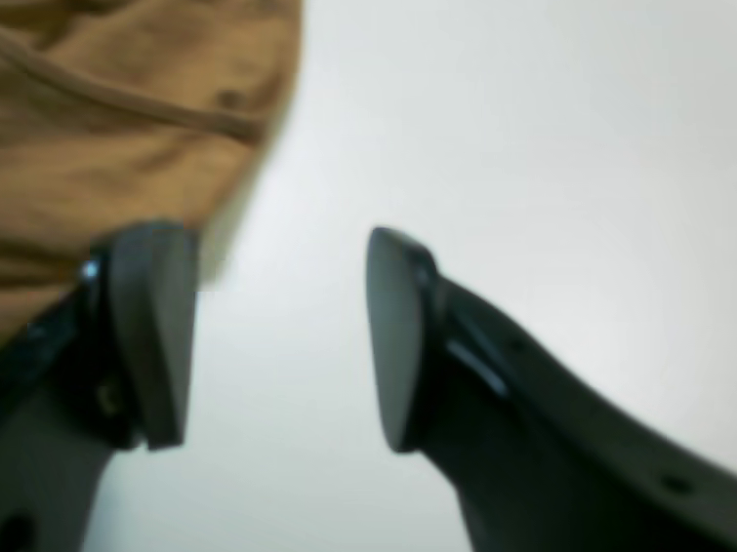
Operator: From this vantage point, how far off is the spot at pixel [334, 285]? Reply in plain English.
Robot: Around 0.238 m.
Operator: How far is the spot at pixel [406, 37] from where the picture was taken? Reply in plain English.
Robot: Estimated at 0.288 m.
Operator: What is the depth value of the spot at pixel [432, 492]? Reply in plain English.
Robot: Somewhere near 0.216 m.
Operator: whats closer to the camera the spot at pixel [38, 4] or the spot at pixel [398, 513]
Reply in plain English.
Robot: The spot at pixel [398, 513], by the look of it.
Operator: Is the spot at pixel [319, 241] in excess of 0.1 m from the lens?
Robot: yes
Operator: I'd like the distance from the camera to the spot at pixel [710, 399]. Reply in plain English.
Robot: 0.244 m or so.
